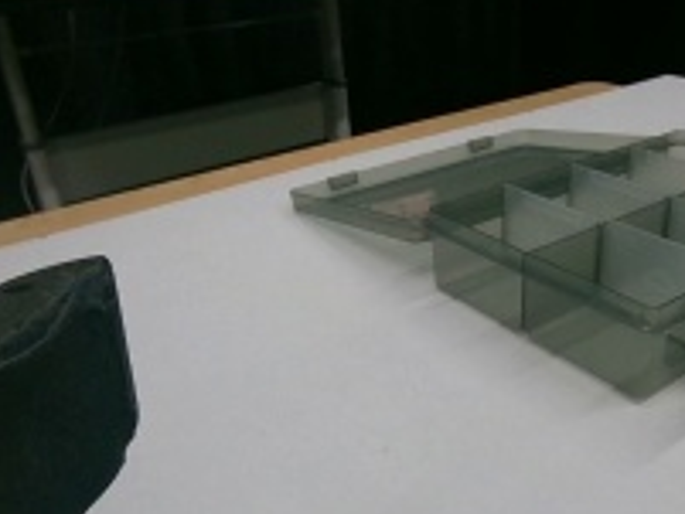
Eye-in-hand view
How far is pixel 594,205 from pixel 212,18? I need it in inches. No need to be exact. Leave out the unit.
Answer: 63
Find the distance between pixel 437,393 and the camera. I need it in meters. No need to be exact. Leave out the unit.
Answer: 0.29
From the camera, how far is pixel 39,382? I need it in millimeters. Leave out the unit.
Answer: 77
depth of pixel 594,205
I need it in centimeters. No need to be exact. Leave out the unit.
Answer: 38
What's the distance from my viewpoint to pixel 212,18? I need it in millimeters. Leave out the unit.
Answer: 1836
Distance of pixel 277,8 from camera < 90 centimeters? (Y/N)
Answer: N
